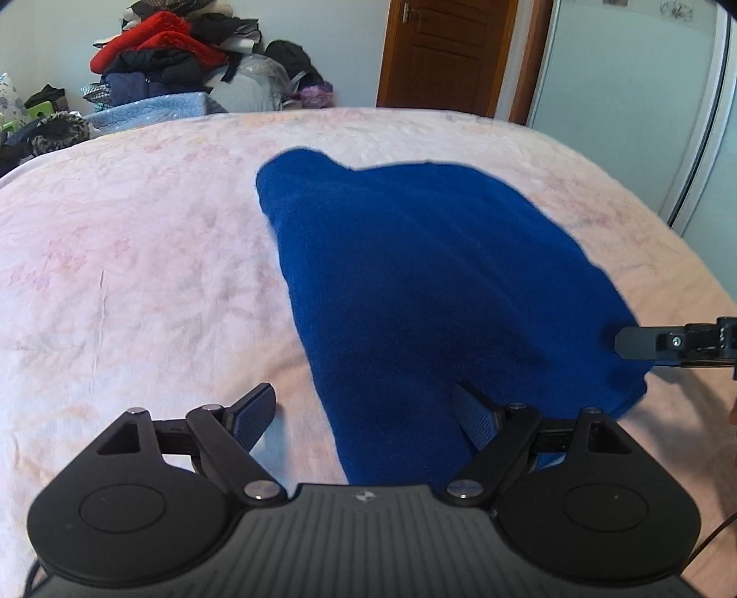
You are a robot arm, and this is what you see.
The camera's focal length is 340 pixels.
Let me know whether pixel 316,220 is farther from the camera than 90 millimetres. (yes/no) Yes.
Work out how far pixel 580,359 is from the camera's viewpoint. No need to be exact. Around 159 millimetres.
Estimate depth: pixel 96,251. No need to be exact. Around 218 millimetres.
